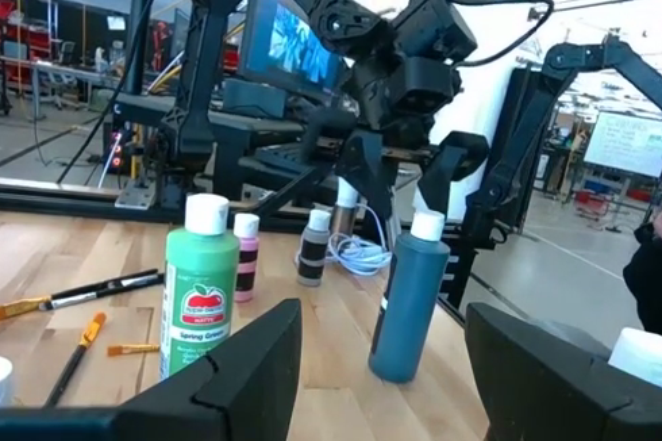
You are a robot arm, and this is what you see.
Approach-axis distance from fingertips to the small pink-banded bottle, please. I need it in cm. 38.0 cm
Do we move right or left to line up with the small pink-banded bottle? left
